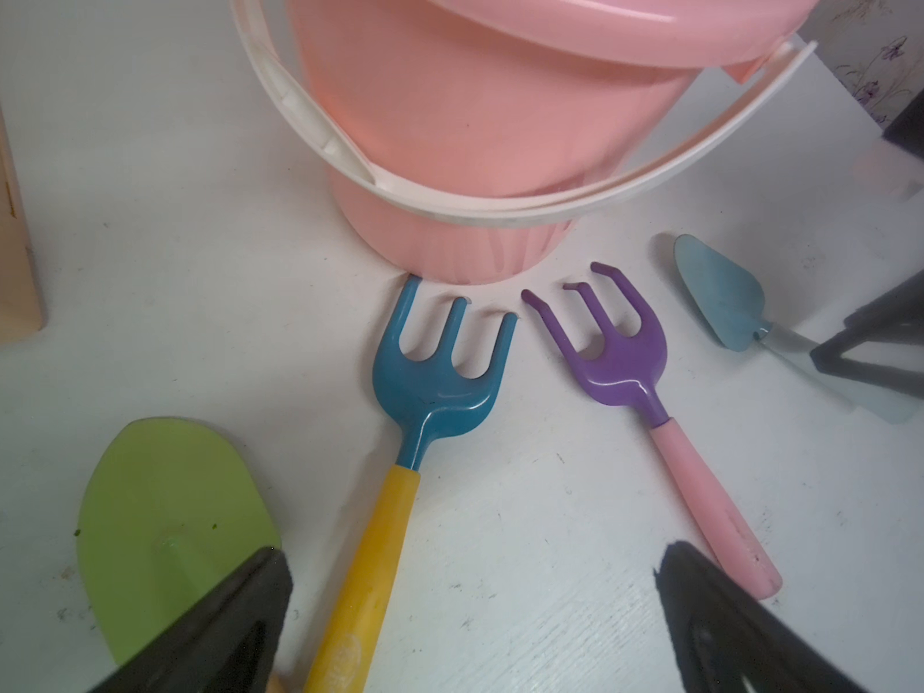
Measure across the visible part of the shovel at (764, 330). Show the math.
Real size ≈ 19.1 cm
Endpoints: (675, 262), (867, 409)
Apparent size = sqrt((867 - 675)^2 + (409 - 262)^2) = 242 px
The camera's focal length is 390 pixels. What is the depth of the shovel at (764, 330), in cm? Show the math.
Distance from the camera = focal length * real size / apparent size = 390 * 19.1 / 242 = 30.8 cm
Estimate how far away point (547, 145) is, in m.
0.14
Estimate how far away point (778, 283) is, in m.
0.33
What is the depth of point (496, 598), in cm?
20.5
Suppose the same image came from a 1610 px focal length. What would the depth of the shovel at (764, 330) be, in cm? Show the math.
Distance from the camera = focal length * real size / apparent size = 1610 * 19.1 / 242 = 127.1 cm
